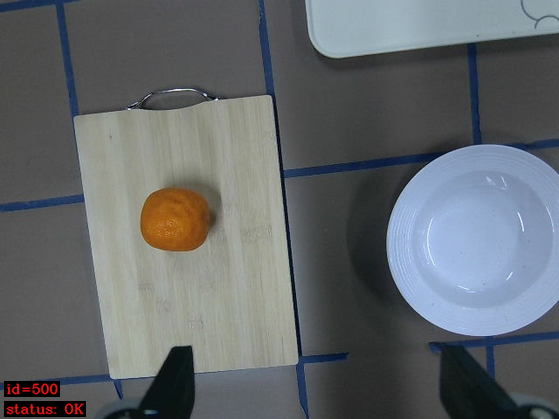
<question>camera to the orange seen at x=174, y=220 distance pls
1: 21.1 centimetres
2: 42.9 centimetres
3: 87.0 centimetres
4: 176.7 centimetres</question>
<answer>2: 42.9 centimetres</answer>
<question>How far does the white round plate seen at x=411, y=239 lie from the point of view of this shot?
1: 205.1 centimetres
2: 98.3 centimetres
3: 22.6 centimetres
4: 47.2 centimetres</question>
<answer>4: 47.2 centimetres</answer>
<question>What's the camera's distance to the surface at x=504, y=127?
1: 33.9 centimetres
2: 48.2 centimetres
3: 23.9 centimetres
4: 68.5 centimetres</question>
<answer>2: 48.2 centimetres</answer>
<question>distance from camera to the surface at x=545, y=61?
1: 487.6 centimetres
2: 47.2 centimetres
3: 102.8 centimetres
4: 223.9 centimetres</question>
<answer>2: 47.2 centimetres</answer>
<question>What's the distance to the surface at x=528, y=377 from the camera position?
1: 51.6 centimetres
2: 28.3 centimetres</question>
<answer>1: 51.6 centimetres</answer>
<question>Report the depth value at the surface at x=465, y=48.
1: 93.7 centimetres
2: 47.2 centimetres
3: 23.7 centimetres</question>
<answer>2: 47.2 centimetres</answer>
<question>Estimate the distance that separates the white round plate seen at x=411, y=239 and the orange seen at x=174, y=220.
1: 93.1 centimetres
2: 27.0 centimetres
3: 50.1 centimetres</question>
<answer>2: 27.0 centimetres</answer>
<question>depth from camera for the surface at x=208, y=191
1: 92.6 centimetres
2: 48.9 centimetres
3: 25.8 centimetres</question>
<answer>2: 48.9 centimetres</answer>
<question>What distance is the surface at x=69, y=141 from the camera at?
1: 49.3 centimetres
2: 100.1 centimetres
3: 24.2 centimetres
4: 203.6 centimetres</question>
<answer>1: 49.3 centimetres</answer>
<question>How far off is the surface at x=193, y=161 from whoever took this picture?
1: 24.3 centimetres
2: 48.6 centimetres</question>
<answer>2: 48.6 centimetres</answer>
